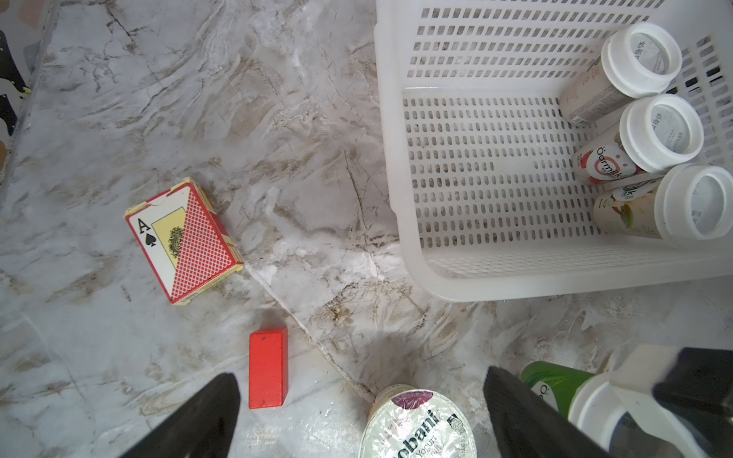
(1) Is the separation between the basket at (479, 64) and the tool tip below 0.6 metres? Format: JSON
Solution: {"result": true}
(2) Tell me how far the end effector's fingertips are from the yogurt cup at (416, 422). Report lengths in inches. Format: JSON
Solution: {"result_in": 5.6}
